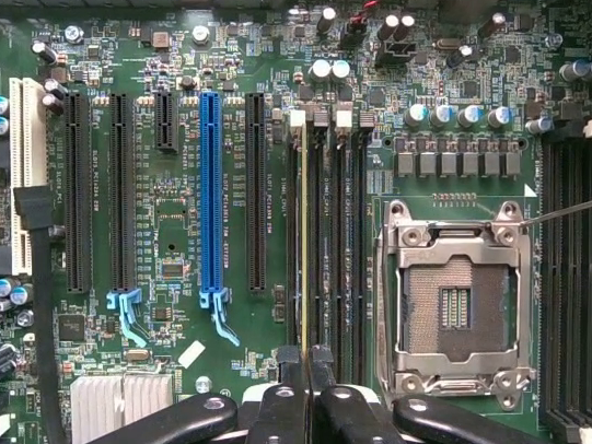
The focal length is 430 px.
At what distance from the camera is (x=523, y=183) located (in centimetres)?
21.5

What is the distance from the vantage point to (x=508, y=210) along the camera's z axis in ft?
0.704

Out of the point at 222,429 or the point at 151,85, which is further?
the point at 151,85

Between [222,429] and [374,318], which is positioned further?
[374,318]

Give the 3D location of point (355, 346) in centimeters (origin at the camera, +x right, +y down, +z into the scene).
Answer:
(2.8, 5.9, 20.6)

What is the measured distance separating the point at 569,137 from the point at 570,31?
0.060 metres

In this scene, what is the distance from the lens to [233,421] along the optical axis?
9.5 cm

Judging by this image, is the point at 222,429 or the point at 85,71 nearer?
the point at 222,429

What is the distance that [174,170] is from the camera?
0.658ft

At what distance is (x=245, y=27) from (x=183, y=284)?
0.125 meters

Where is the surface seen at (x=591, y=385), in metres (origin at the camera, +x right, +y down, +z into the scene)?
(0.146, 0.081, 0.217)

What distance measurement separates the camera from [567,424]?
0.203 m

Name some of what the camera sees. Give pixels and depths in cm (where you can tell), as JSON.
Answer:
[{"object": "ram", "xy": [304, 242]}, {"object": "green motherboard", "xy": [173, 228], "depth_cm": 20.1}, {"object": "silver processor socket", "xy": [454, 307], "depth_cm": 21.0}]

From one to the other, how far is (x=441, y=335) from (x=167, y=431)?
0.155m

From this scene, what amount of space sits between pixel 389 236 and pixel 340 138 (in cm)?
5.2

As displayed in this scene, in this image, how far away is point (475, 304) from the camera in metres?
0.211

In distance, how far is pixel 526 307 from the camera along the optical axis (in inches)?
8.45

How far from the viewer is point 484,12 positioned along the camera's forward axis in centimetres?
21.1
